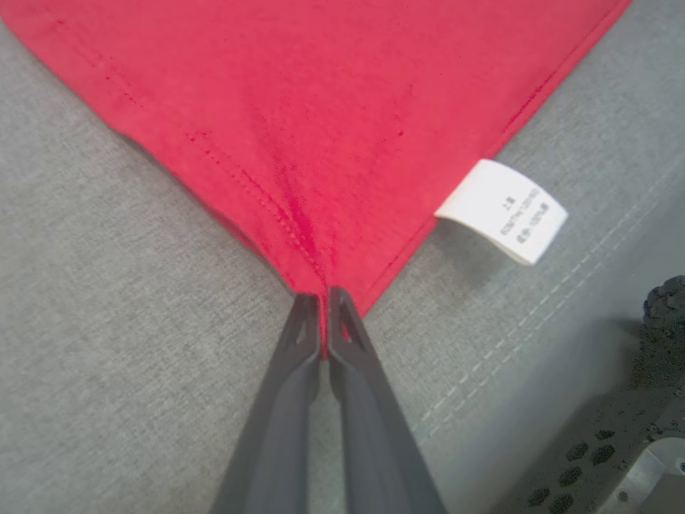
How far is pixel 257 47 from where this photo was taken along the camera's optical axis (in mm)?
127

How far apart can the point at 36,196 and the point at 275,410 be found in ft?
0.345

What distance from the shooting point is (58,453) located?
87mm

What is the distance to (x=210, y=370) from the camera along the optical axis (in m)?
0.098

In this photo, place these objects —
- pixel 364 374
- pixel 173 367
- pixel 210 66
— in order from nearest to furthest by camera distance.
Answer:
pixel 364 374, pixel 173 367, pixel 210 66

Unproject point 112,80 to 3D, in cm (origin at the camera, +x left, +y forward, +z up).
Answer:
(8.0, 11.5, 6.1)

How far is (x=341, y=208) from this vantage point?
0.373 ft

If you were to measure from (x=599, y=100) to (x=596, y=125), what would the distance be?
1.3 cm

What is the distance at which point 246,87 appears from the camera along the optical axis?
12.2cm

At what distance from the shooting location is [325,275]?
0.342ft

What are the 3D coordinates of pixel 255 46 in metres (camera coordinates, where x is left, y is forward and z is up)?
(0.033, 0.127, 0.078)

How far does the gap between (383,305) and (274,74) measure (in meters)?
0.091

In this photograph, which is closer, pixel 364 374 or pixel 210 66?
pixel 364 374

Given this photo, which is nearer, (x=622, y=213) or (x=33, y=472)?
(x=33, y=472)

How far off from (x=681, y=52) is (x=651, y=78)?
31 mm

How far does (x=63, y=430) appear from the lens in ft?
0.290

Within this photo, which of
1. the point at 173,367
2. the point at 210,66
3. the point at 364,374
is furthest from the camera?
the point at 210,66

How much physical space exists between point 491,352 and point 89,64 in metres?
0.169

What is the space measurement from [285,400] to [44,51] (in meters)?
0.151

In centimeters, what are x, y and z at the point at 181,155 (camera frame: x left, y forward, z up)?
(5.2, 11.1, 3.3)

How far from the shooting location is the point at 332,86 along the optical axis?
0.127 m

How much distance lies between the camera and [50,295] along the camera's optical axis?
9.7 cm

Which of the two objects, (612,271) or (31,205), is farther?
(612,271)
